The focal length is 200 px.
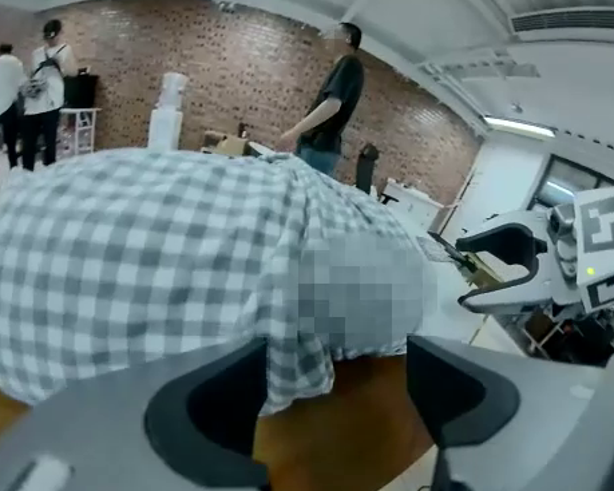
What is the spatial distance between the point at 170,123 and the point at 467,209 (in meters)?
5.531

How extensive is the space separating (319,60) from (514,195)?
14.283ft

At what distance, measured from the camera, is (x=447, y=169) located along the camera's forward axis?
3650mm

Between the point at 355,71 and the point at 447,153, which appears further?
the point at 447,153

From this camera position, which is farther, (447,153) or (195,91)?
(447,153)

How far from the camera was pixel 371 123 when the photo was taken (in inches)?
116.65

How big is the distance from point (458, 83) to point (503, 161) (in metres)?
1.996

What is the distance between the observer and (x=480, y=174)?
11.161 feet

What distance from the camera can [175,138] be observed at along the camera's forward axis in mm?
2374

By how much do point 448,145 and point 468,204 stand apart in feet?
4.585

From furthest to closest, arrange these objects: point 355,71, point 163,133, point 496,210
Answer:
1. point 496,210
2. point 163,133
3. point 355,71

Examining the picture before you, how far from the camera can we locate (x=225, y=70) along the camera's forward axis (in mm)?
2232

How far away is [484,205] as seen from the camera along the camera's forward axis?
10.719ft

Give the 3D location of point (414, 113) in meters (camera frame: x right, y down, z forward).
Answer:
(1.867, -2.450, 2.961)

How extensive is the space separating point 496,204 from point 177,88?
18.877 ft

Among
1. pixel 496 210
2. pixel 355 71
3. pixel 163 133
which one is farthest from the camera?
pixel 496 210

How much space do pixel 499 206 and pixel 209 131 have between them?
5.300 m

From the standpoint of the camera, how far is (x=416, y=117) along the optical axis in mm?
3002

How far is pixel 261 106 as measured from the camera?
257.6cm

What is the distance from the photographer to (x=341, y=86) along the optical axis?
1004mm

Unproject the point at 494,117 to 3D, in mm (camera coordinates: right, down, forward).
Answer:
(3754, -2734, 2664)

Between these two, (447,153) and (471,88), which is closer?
(471,88)

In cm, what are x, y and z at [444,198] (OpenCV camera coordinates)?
(319.8, -112.4, 400.8)
